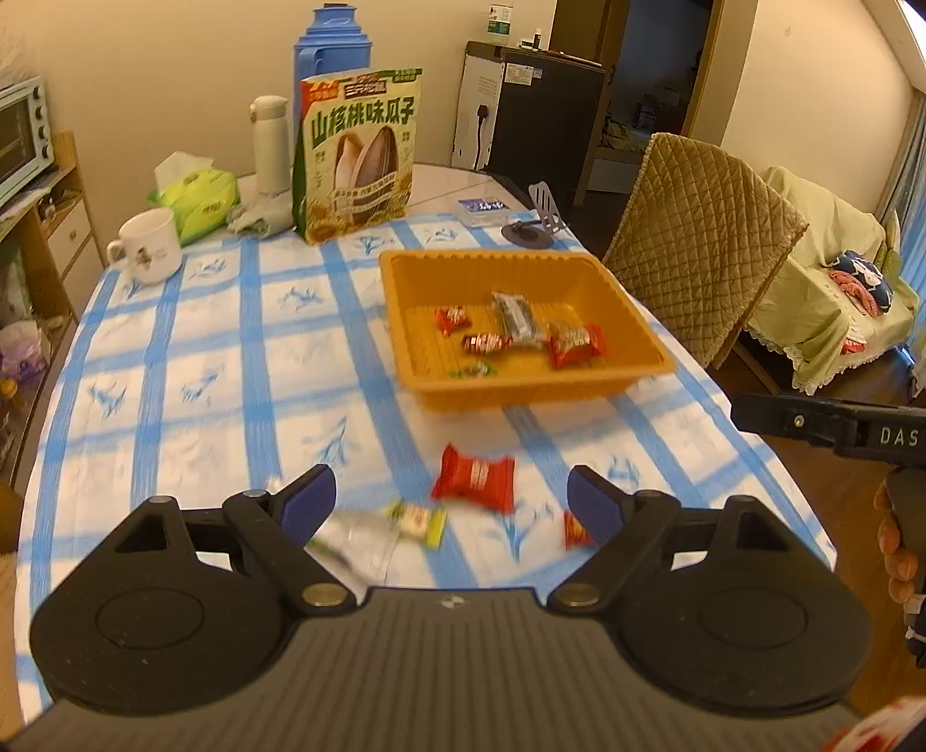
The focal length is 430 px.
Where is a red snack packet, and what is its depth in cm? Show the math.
Position in the image: (475, 476)
Edge pixels: (472, 504), (482, 458)
Size in the image = √((482 − 472)² + (504 − 458)²) = 47 px
True size ≈ 3.8 cm
Distance from the camera = focal length × true size ÷ size in the image = 430 × 3.8 ÷ 47 = 34.8 cm
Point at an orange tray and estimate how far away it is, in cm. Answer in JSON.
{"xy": [579, 266], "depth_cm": 52.8}
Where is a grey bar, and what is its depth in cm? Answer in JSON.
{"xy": [517, 319], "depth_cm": 47.8}
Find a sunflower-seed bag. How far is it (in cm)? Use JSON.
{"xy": [357, 154], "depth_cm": 54.3}
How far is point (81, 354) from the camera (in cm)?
38.4
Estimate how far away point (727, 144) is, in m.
1.52
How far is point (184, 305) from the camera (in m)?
0.47
